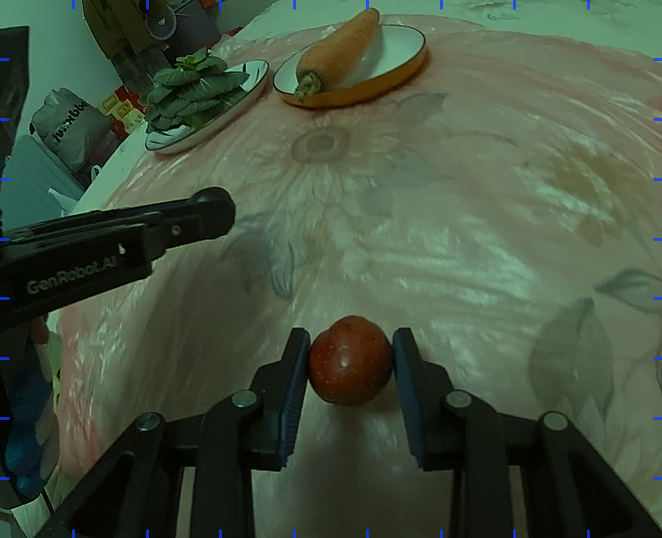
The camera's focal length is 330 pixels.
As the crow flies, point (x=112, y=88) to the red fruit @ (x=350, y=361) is 199.8 cm.
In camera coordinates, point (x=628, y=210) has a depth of 13.0 cm.
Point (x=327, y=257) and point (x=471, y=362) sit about 9.7 cm from each other.
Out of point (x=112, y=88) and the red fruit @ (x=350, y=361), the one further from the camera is point (x=112, y=88).
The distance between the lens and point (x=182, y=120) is 31.8 cm.
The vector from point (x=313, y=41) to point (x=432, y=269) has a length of 39.0 cm.
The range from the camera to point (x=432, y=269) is 15.9 cm.
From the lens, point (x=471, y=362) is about 13.0 cm away.
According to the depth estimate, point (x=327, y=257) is 18.6 cm from the camera.
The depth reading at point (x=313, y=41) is 37.5 cm.
